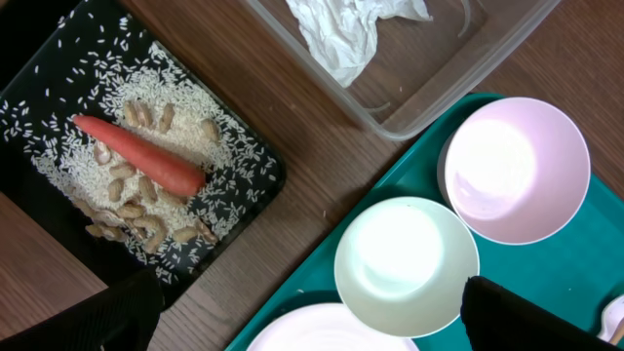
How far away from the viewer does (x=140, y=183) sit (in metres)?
0.292

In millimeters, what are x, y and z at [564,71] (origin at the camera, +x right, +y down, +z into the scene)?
(238, -99, 297)

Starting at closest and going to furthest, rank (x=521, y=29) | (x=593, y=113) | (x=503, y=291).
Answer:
(x=503, y=291) < (x=521, y=29) < (x=593, y=113)

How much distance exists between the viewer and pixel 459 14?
0.292 m

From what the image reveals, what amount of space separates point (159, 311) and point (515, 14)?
0.360 metres

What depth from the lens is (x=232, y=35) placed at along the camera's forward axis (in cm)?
29.5

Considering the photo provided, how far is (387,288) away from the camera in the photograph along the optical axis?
299mm

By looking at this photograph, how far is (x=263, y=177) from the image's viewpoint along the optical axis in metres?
0.301

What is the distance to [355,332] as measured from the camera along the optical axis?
0.305 meters

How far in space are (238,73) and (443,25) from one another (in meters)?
0.196

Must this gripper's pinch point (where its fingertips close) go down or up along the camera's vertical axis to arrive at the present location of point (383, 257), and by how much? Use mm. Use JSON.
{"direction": "down", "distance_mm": 43}

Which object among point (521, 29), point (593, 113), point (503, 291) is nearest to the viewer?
point (503, 291)

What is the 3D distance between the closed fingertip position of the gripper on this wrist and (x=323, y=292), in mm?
228

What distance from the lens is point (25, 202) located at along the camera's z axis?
0.294 m

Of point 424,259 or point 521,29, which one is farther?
point 424,259

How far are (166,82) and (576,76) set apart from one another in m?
0.387

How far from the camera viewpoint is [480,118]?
0.893ft

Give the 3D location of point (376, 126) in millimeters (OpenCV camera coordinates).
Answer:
(41, -32, 205)

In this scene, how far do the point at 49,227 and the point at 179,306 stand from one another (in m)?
0.139

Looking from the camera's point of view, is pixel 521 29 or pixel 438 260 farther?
pixel 438 260

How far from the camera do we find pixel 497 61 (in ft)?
0.657

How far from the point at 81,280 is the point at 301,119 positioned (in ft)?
0.893

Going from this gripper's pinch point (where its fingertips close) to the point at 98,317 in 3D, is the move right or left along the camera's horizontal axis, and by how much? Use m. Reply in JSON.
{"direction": "left", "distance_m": 0.046}

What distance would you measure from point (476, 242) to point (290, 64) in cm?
24.6

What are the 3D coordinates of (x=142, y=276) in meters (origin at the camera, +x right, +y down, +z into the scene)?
(-0.047, 0.028, 0.087)

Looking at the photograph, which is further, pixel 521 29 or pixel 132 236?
pixel 132 236

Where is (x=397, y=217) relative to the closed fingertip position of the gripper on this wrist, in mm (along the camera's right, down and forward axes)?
(78, 5, 195)
